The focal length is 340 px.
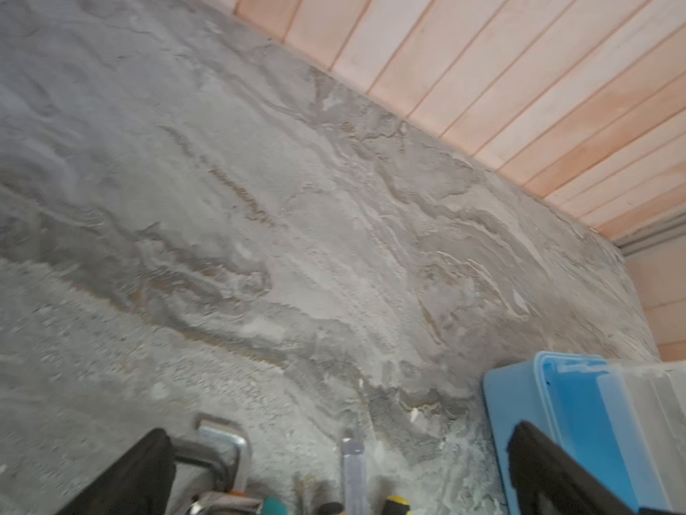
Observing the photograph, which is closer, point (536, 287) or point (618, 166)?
point (536, 287)

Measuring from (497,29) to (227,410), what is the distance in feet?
1.655

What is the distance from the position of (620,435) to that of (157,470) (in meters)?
0.429

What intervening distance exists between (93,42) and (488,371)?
19.19 inches

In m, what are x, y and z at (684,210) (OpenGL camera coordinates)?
(0.699, 0.090, -0.705)

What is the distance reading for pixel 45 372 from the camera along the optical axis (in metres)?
0.203

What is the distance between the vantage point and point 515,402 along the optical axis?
1.124 feet

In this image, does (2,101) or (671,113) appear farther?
(671,113)

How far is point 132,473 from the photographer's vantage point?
7.8cm

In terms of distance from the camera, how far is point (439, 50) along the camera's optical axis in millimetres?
457

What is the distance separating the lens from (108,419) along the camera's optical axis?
210mm

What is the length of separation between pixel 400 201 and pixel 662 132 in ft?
1.578

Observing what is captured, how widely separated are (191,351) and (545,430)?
30.5 cm

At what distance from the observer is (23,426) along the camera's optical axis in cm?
19.0

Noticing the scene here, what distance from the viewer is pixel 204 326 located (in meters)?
0.257

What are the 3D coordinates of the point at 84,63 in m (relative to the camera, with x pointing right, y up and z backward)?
(-0.217, 0.152, -0.282)

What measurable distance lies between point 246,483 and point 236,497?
0.90 inches

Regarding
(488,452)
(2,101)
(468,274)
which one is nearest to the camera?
(2,101)

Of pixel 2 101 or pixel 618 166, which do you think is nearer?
pixel 2 101

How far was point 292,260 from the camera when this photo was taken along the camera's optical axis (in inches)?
12.48

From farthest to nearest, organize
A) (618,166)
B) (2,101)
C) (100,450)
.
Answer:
(618,166), (2,101), (100,450)

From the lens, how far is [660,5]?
1.342 ft

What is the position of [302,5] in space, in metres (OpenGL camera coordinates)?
(-0.051, 0.291, -0.416)
